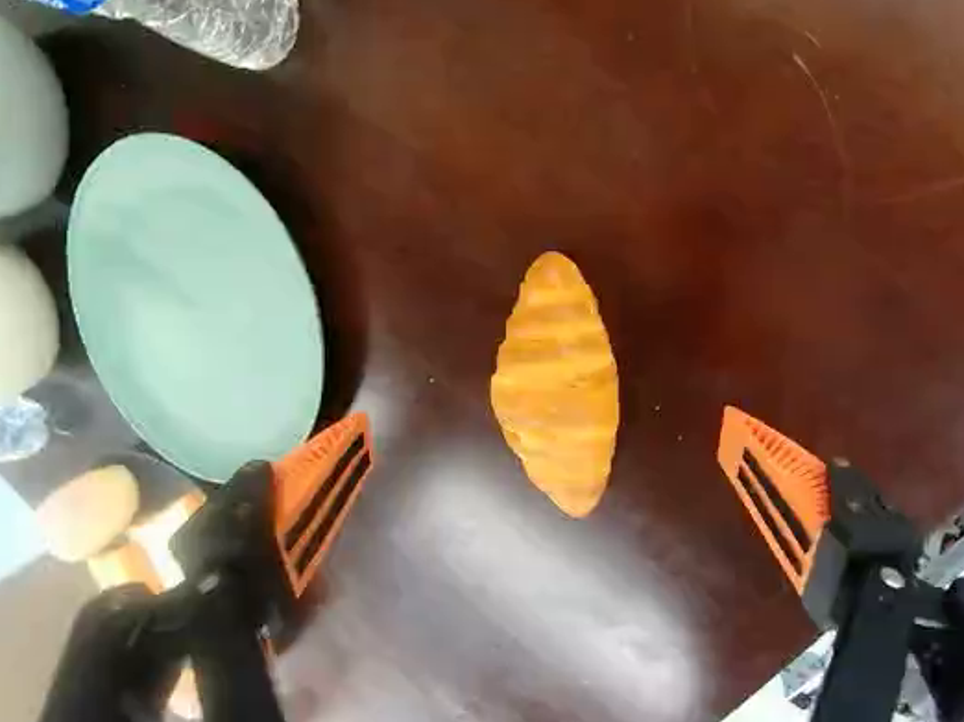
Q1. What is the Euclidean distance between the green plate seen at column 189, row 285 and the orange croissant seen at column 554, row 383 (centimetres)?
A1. 29 cm

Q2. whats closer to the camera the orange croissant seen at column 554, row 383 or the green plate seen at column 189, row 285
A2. the orange croissant

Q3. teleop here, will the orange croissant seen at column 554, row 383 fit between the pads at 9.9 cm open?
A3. yes

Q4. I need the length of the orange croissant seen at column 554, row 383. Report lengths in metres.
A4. 0.13 m

